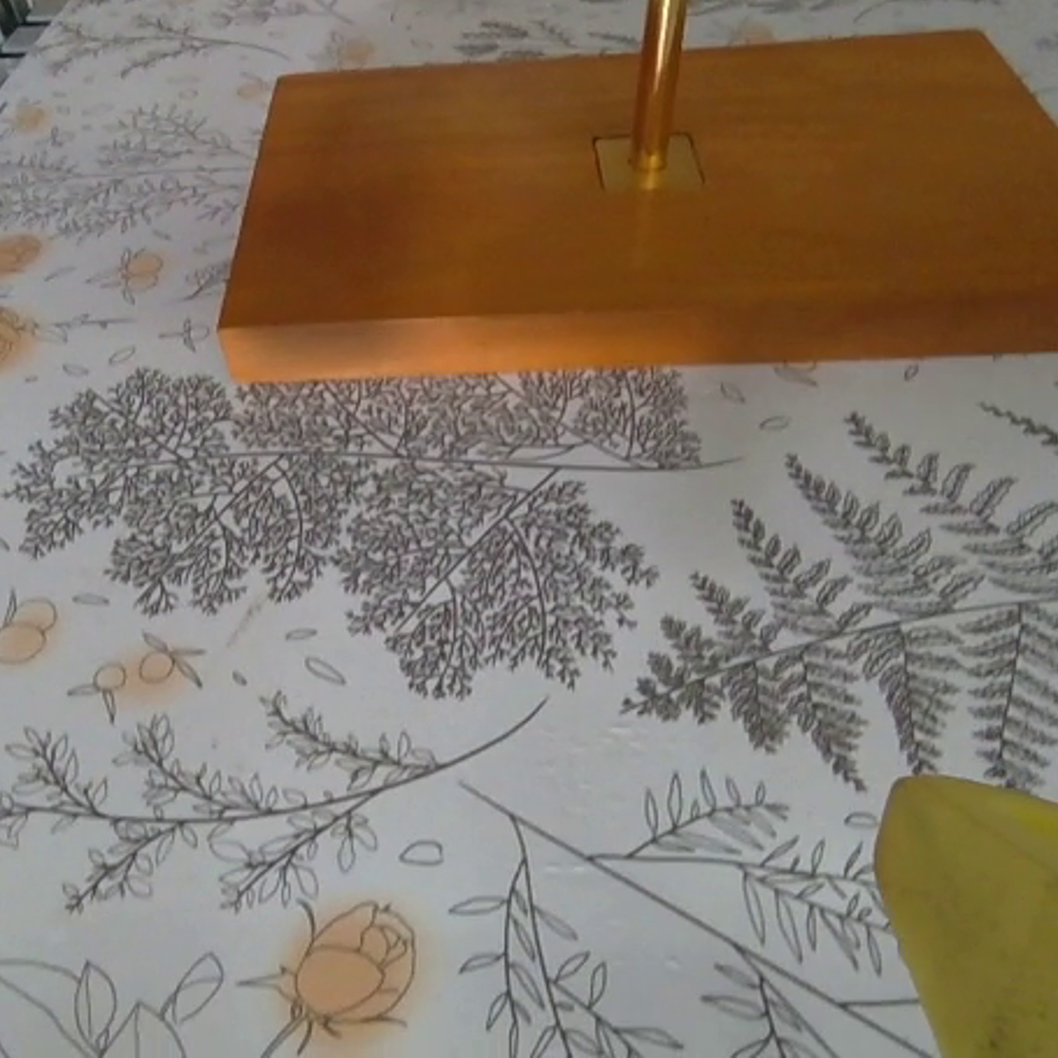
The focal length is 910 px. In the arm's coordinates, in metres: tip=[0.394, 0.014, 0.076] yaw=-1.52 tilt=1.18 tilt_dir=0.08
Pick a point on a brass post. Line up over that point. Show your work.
Brass post: at (659, 59)
Spot straight below the gripper: (450, 980)
Error right in the picture ≈ 0.060 m
Error up in the picture ≈ 0.184 m
Picture right, in the arm's axes = (cos(yaw), sin(yaw)) = (cos(-1.52), sin(-1.52)) = (0.051, -0.999)
Picture up, in the arm's axes = (-sin(yaw), cos(yaw)) = (0.999, 0.051)
Move = error right · picture right + error up · picture up = 0.060 · (0.051, -0.999) + 0.184 · (0.999, 0.051) = (0.187, -0.051) m
Target = tip + move = (0.394, 0.014) + (0.187, -0.051) = (0.581, -0.037) m
Length of the move = √(0.187² + (-0.051)²) = 0.194 m
Lined up before the move (within 0.02 m)? 0.194 ≥ 0.02, so no
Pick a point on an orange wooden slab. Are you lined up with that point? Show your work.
Orange wooden slab: at (677, 198)
Spot straight below the gripper: (450, 980)
Error right in the picture ≈ 0.066 m
Error up in the picture ≈ 0.170 m
Picture right, in the arm's axes = (cos(yaw), sin(yaw)) = (cos(-1.52), sin(-1.52)) = (0.051, -0.999)
Picture up, in the arm's axes = (-sin(yaw), cos(yaw)) = (0.999, 0.051)
Move = error right · picture right + error up · picture up = 0.066 · (0.051, -0.999) + 0.170 · (0.999, 0.051) = (0.173, -0.057) m
Target = tip + move = (0.394, 0.014) + (0.173, -0.057) = (0.567, -0.043) m
Length of the move = √(0.173² + (-0.057)²) = 0.182 m
Lined up (within 0.02 m)? 0.182 ≥ 0.02, so no
